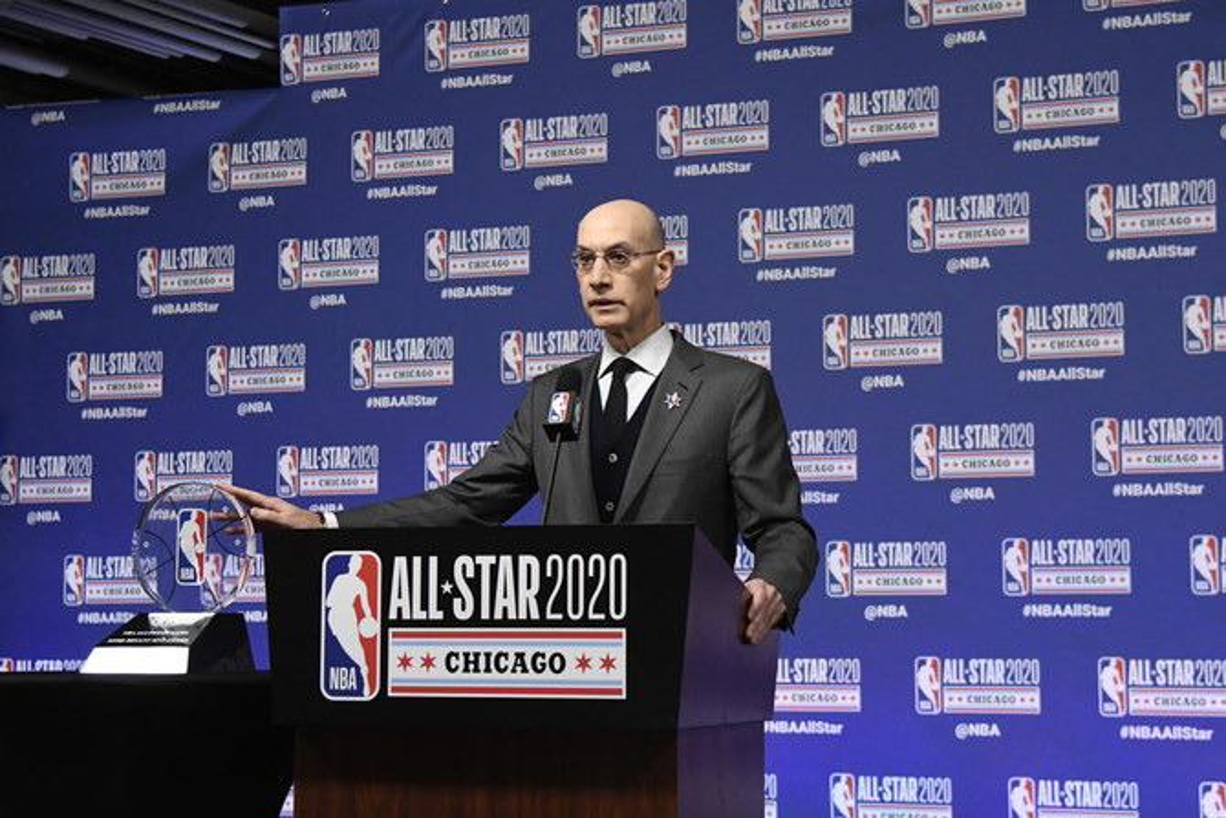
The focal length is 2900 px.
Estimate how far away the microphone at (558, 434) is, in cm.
451.6
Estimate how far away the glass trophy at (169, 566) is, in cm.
457.4
